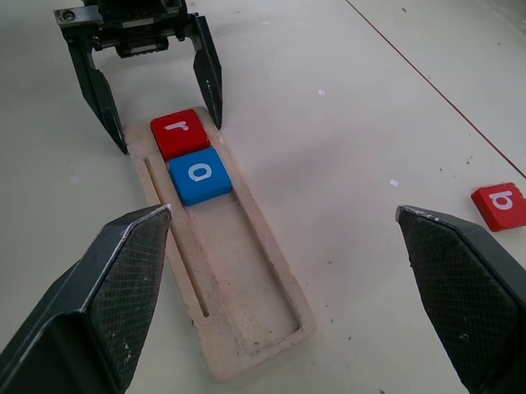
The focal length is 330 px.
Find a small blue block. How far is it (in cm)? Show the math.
Location: (200, 176)
Endpoints: (175, 184), (224, 168)
Size in the image = sqrt((224 - 175)^2 + (184 - 168)^2) = 52 px
True size ≈ 3.2 cm
Depth = focal length * true size / size in the image = 330 * 3.2 / 52 = 20.3 cm
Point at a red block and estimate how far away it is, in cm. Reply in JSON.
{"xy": [501, 203], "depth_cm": 21.1}
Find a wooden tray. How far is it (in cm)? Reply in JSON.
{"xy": [249, 309], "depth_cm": 16.9}
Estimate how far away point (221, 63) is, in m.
0.260
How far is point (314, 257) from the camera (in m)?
0.187
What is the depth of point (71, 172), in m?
0.206
